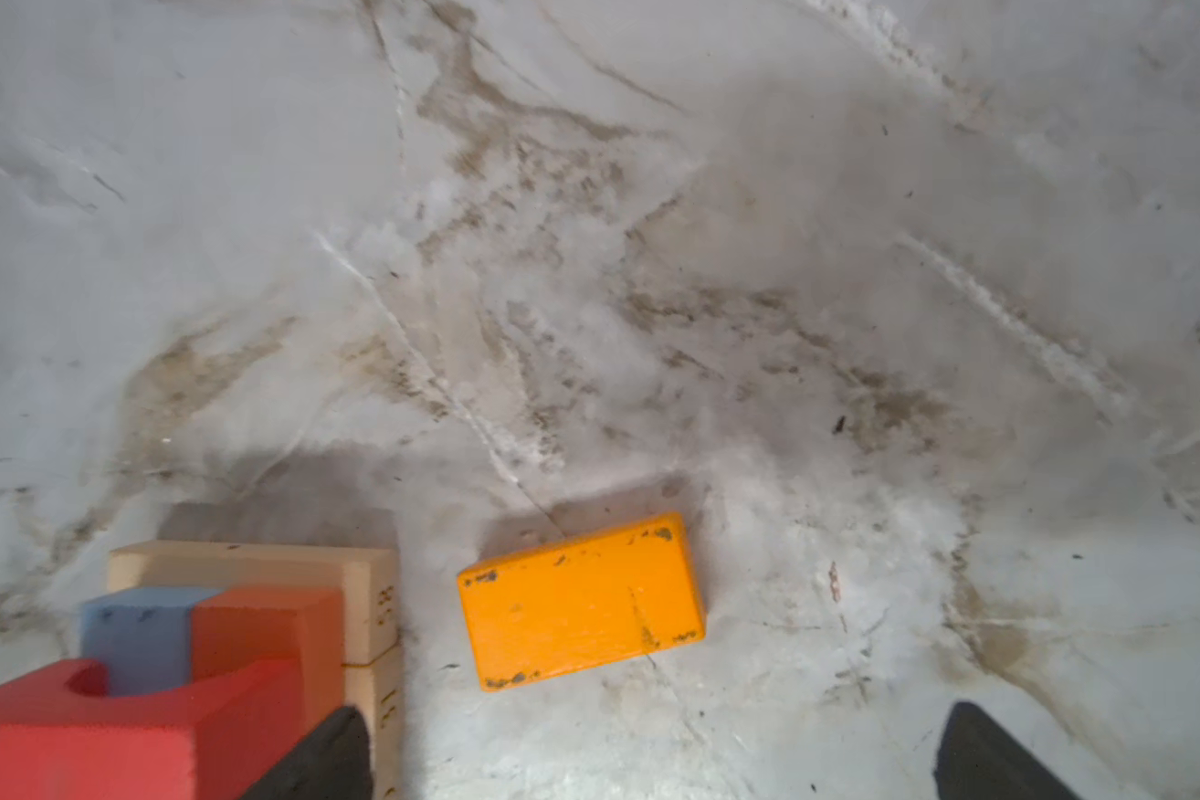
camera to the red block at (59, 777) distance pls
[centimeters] 11.1
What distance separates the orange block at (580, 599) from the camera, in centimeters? 15.1
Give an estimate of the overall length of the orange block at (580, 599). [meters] 0.058
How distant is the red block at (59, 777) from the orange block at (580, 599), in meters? 0.099
